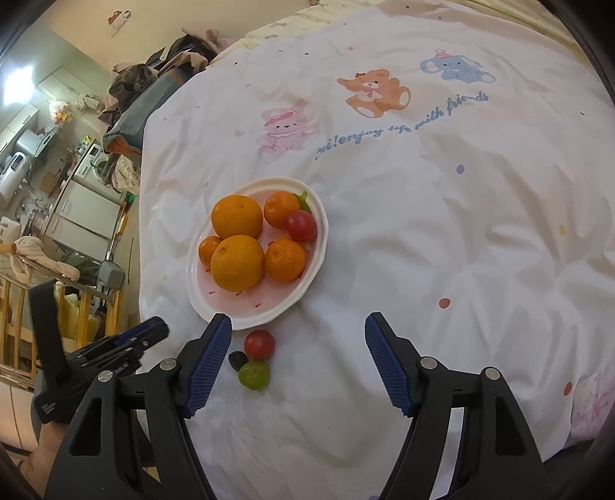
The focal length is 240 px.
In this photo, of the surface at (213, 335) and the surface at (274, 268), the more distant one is the surface at (274, 268).
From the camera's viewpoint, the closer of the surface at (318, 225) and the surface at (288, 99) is the surface at (318, 225).
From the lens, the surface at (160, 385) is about 6 cm away.
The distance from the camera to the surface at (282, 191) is 27 cm.
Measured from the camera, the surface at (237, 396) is 22 cm away.
